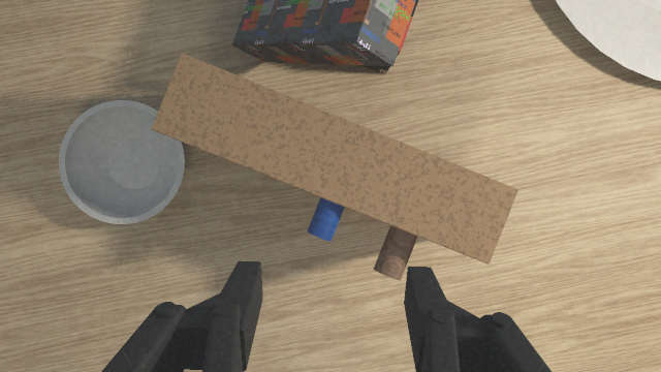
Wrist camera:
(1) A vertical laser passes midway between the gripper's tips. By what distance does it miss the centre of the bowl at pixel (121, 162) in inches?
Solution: 5.7
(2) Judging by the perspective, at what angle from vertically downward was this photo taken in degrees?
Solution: 2
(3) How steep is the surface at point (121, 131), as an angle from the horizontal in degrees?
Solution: 39
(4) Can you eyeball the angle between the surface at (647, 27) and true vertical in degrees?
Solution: 76
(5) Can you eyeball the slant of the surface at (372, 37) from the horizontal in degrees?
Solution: 38
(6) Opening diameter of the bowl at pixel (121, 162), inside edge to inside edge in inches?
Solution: 3.0
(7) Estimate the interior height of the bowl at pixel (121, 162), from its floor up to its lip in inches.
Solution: 0.9
